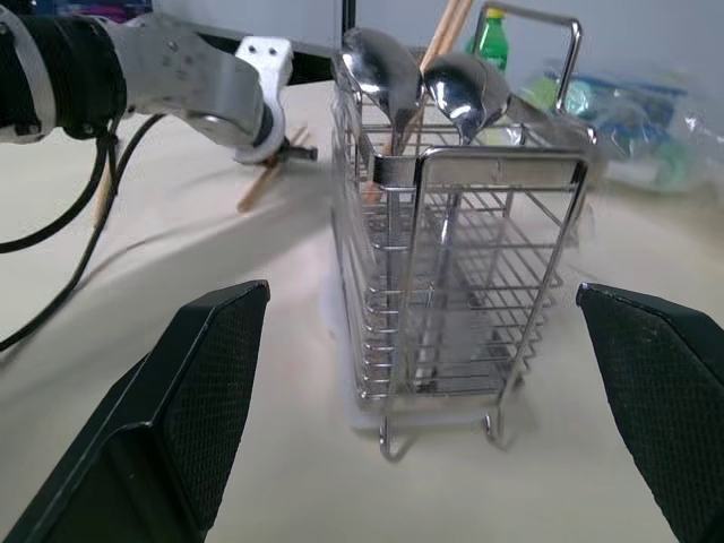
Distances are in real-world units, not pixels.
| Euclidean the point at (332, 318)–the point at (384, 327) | 11.1 cm |
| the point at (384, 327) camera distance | 18.5 cm |
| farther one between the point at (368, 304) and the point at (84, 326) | The point at (84, 326) |
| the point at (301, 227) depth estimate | 39.3 cm |
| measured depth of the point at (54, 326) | 27.4 cm |
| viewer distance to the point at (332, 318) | 29.3 cm |
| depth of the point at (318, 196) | 44.4 cm |
